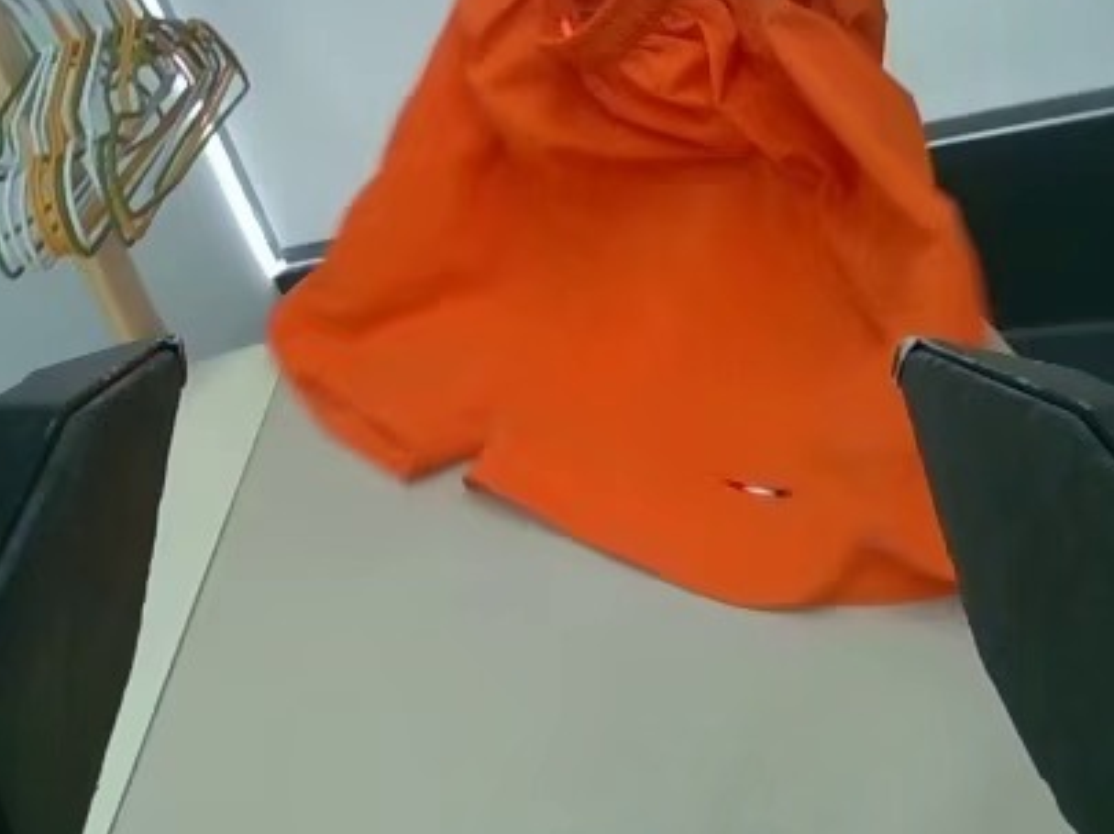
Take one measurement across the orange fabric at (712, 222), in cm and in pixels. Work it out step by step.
True size ≈ 27.9 cm
Endpoints: (408, 103), (984, 330)
Size in pixels = √((984 − 408)² + (330 − 103)²) = 619 px
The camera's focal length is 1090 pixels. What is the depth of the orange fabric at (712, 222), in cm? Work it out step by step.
Distance from the camera = focal length × true size ÷ size in pixels = 1090 × 27.9 ÷ 619 = 49.1 cm
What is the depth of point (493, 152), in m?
0.527
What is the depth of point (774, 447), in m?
0.435
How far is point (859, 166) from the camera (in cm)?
44.5
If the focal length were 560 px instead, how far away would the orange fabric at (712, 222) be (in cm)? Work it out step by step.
Distance from the camera = focal length × true size ÷ size in pixels = 560 × 27.9 ÷ 619 = 25.2 cm
